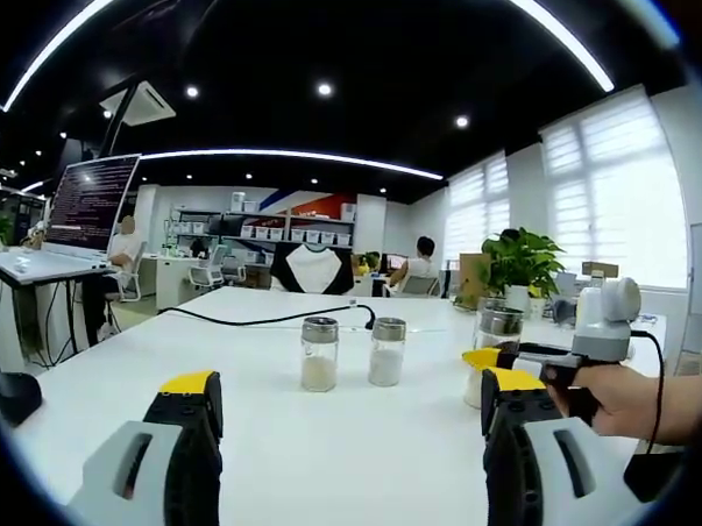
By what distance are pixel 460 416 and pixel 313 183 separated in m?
5.420

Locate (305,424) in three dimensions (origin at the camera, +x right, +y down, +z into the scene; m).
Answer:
(-0.046, 0.160, 0.203)

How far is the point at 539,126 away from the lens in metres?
1.867

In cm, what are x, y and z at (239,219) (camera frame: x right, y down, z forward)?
(-171.3, -67.2, 344.4)

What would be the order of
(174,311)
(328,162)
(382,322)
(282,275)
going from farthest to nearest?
(328,162)
(282,275)
(174,311)
(382,322)

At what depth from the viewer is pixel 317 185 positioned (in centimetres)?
520.2

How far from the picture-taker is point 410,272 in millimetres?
2522

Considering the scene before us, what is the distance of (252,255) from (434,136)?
4.043m

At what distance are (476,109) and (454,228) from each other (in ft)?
6.802

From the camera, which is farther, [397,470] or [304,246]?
[304,246]

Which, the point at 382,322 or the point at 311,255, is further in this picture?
the point at 311,255

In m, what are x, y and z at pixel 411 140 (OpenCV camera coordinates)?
(0.912, -1.867, 3.311)

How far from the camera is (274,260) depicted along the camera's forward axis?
1.295 m

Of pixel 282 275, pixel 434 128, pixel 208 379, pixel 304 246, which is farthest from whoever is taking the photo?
pixel 434 128

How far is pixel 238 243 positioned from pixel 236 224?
150.1 centimetres

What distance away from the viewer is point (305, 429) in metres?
0.194

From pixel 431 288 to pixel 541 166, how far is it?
77.01 inches

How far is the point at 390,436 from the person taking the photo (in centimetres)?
18.9

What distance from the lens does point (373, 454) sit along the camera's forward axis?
16.3 centimetres

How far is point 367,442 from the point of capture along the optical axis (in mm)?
180

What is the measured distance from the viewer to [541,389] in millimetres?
69

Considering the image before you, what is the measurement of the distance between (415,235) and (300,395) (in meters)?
5.380

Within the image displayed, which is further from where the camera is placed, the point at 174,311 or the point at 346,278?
the point at 346,278
